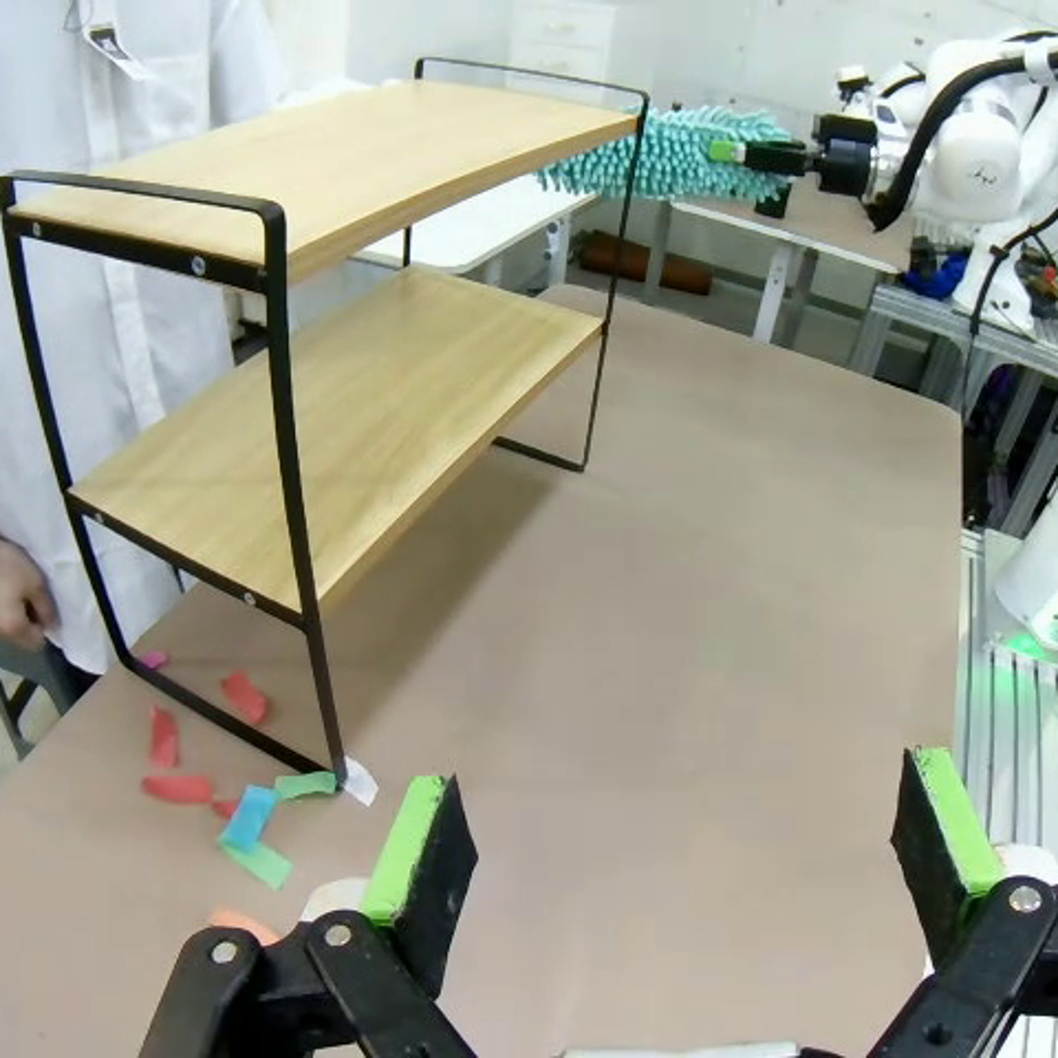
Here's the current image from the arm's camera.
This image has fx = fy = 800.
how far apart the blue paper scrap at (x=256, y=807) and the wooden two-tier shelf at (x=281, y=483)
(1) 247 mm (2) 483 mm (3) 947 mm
1

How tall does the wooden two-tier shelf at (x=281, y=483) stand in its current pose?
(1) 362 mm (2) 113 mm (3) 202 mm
1

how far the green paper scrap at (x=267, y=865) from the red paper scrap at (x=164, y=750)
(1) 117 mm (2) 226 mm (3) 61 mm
1

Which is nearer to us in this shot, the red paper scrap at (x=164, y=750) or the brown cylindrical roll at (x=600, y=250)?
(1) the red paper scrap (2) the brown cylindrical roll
1

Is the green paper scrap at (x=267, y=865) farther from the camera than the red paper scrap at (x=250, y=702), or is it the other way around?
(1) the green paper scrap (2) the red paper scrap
2

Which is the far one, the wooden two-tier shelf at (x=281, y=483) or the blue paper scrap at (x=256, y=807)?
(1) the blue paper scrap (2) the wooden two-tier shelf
1

